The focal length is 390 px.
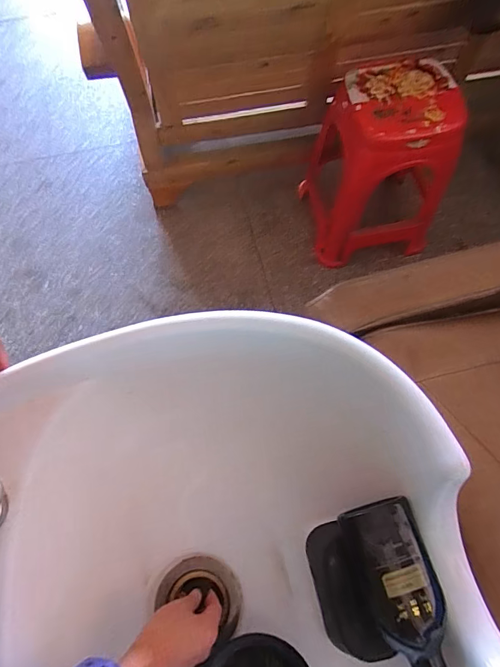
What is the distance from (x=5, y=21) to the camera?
1804mm

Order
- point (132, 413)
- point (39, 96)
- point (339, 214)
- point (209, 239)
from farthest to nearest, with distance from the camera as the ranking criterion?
point (39, 96), point (209, 239), point (339, 214), point (132, 413)

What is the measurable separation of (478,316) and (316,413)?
28.9cm

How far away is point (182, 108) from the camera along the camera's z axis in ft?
3.66

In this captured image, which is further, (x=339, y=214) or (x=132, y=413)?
(x=339, y=214)

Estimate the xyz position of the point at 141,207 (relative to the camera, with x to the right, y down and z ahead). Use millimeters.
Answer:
(-397, -460, 1418)

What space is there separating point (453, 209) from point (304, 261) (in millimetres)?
652

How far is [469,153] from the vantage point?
140.3cm

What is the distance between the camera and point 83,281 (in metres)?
1.31

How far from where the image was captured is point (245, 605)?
1.633ft

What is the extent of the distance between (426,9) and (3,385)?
48.72 inches

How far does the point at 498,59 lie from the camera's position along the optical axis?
1201 mm

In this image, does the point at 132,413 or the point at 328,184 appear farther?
the point at 328,184

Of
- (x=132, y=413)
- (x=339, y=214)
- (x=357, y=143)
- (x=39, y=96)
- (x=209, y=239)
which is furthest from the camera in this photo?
(x=39, y=96)

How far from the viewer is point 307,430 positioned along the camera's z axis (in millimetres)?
462

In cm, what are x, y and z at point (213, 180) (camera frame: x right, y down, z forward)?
(-12.7, -52.6, 134.2)

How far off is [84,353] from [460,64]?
1434mm

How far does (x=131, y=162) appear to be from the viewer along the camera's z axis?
1488 mm

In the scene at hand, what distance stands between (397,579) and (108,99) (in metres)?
1.88

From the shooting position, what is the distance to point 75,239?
1380mm

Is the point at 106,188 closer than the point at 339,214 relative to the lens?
No

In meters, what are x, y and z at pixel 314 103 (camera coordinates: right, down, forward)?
(0.197, -0.699, 1.183)

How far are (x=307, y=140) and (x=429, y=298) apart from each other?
983 millimetres
